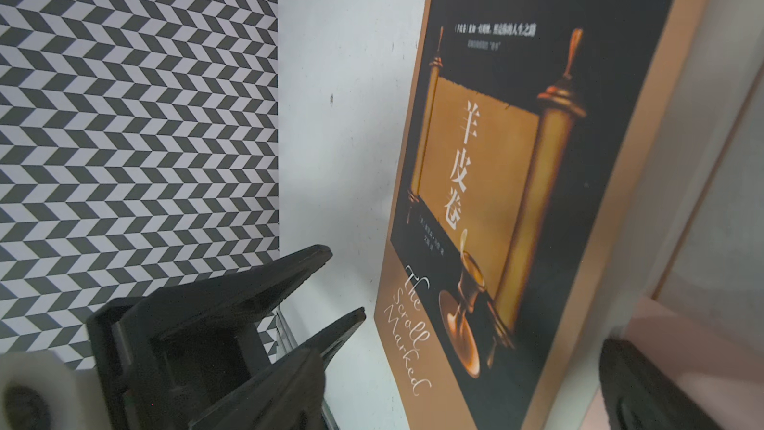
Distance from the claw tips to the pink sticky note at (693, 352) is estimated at 72 millimeters.
